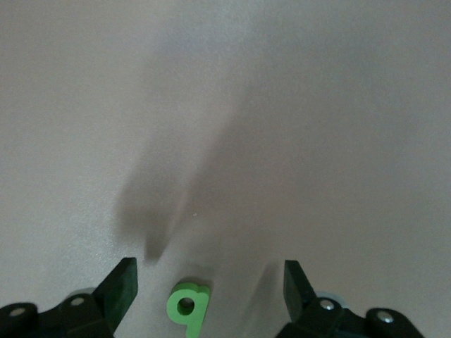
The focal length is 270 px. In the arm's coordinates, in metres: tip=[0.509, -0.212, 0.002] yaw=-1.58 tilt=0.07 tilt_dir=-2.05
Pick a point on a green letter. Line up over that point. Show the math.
Green letter: pixel (187, 308)
Spot straight below the gripper: (210, 269)
Offset right in the image: about -0.016 m
Offset up in the image: about -0.023 m
Image right, in the arm's axes = (cos(yaw), sin(yaw)) = (cos(-1.58), sin(-1.58)) = (-0.009, -1.000)
Image up, in the arm's axes = (-sin(yaw), cos(yaw)) = (1.000, -0.009)
Move = offset right * image right + offset up * image up = -0.016 * (-0.009, -1.000) + (-0.023) * (1.000, -0.009) = (-0.023, 0.016) m
New position = tip + move = (0.509, -0.212) + (-0.023, 0.016) = (0.486, -0.196) m
Length of the move = sqrt((-0.023)^2 + 0.016^2) = 0.028 m
Lined up to begin with (within 0.02 m)? 0.028 >= 0.02, so no
